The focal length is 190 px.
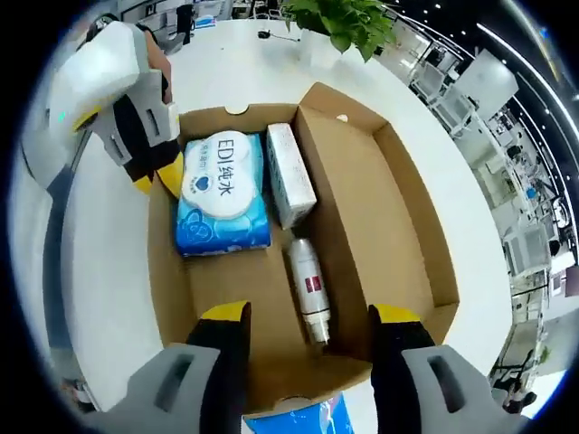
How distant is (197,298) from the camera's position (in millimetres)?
173

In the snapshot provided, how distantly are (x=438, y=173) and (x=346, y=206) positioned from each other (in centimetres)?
41.6

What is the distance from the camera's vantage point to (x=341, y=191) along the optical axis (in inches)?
6.58

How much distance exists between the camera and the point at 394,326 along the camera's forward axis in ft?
0.27

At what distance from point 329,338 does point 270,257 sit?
11.5 cm

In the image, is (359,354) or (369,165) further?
(369,165)

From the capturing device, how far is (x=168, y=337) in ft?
0.30

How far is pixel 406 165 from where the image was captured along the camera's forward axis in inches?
9.58

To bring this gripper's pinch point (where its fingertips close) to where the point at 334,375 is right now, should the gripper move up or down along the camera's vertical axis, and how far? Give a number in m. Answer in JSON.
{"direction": "down", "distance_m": 0.072}

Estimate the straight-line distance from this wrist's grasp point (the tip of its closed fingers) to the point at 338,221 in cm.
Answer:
6.4

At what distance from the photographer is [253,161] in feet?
0.65

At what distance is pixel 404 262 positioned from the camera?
0.19 metres

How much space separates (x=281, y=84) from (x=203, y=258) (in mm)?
408

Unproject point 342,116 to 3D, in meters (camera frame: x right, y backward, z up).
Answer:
(0.056, -0.239, 0.149)

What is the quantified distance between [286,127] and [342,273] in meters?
0.18

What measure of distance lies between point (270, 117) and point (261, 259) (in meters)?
0.17

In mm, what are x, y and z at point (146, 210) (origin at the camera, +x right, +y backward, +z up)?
(-209, -190, 14)

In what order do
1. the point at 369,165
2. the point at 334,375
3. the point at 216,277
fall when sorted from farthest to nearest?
the point at 369,165, the point at 216,277, the point at 334,375

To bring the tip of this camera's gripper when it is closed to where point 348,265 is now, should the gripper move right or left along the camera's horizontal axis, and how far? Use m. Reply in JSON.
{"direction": "right", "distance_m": 0.025}

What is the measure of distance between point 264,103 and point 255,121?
0.083ft

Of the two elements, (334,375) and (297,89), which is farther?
(297,89)

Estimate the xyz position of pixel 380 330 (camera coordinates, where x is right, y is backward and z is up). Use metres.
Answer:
(0.041, -0.083, -0.058)

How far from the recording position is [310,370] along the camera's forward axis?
0.451 ft

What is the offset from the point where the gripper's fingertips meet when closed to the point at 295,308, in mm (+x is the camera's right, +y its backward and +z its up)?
(-20, -70, -43)

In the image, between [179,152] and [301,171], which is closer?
[179,152]

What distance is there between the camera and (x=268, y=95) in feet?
1.10

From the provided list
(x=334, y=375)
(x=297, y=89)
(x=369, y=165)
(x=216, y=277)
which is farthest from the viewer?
(x=297, y=89)
